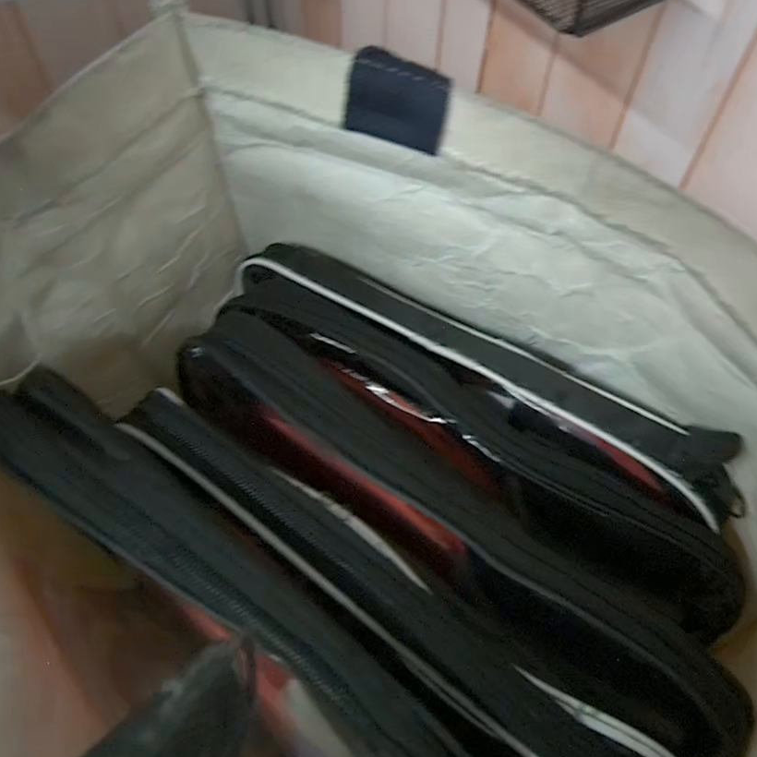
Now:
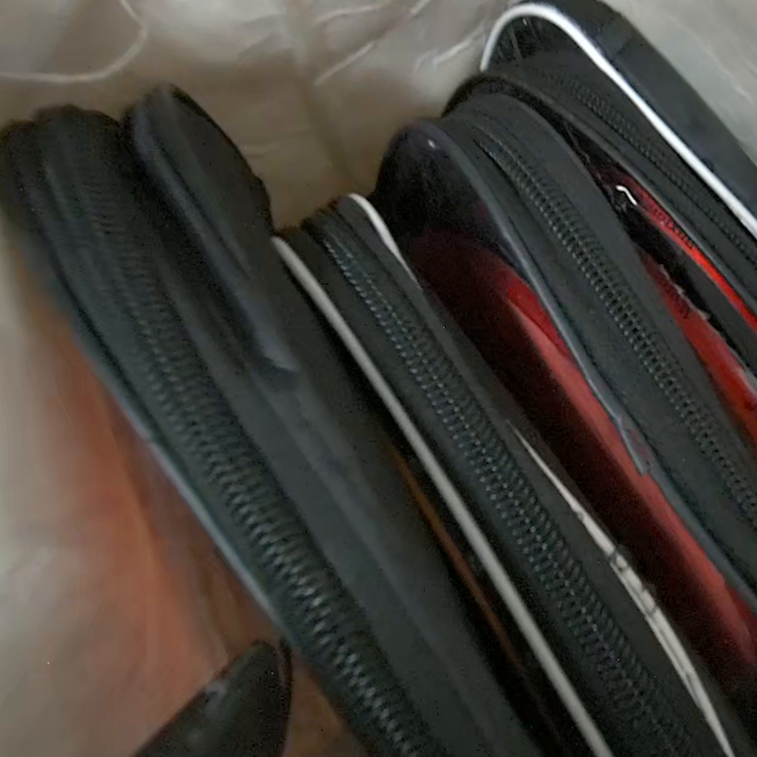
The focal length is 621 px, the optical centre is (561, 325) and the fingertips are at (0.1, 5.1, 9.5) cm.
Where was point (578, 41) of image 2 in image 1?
[276, 269]
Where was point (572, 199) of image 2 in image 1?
[277, 352]
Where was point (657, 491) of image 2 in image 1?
[371, 481]
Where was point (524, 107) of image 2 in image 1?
[244, 314]
